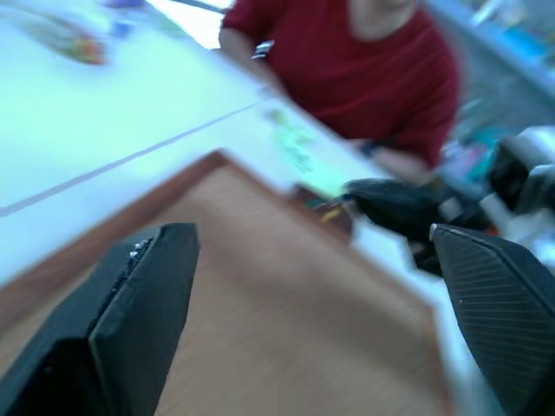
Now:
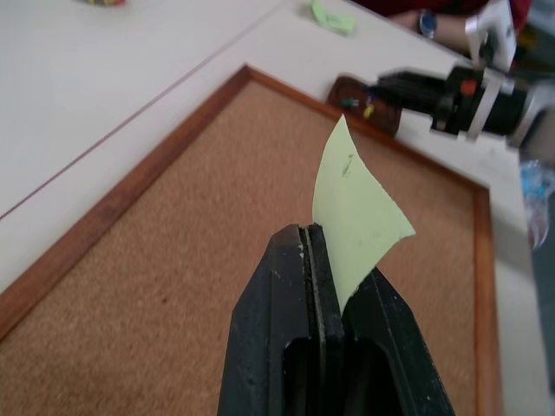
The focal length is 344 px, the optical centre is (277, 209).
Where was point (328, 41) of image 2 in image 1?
[289, 147]
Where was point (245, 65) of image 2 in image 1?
[219, 150]
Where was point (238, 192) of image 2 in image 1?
[201, 279]
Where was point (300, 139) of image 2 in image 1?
[266, 232]
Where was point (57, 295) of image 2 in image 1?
out of view
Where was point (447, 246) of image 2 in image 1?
[403, 366]
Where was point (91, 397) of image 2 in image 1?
out of view
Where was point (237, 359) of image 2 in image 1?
on the gripper
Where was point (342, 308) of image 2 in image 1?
on the gripper
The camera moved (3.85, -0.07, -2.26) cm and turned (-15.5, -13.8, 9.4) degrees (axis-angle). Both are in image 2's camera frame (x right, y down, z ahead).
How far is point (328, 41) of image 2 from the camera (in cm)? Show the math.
Same point in image 1: (289, 147)
Lens distortion: small
Without the rotation = (289, 147) rotated by (15.5, 13.8, -9.4) degrees = (359, 30)
Parallax in x = 359 − 328 = 31 px
Pixels from centre = 359 − 277 = 82 px
Depth = (focal length × move right − pixels from centre × move ahead) ÷ parallax = (344 × 3.85 − 82 × (-2.26)) ÷ 31 = (1324.4 − (-185.32)) ÷ 31 = 1509.72 ÷ 31 = 48.7 cm
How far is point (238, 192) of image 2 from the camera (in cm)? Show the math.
Same point in image 1: (201, 279)
Lens distortion: small
Without the rotation = (201, 279) rotated by (15.5, 13.8, -9.4) degrees = (290, 189)
Parallax in x = 290 − 238 = 52 px
Pixels from centre = 290 − 277 = 13 px
Depth = (focal length × move right − pixels from centre × move ahead) ÷ parallax = (344 × 3.85 − 13 × (-2.26)) ÷ 52 = (1324.4 − (-29.38)) ÷ 52 = 1353.78 ÷ 52 = 26.0 cm
